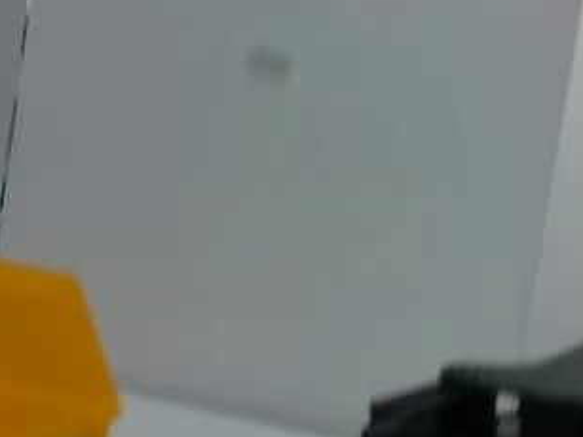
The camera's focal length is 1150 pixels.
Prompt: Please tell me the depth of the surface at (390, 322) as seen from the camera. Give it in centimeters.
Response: 83.1

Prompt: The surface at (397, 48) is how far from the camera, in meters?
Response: 0.826

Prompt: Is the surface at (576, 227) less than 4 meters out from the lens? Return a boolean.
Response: True

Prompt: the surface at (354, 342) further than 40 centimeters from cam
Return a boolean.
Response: True

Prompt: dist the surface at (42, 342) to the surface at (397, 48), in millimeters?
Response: 381

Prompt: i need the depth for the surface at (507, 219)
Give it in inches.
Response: 32.0

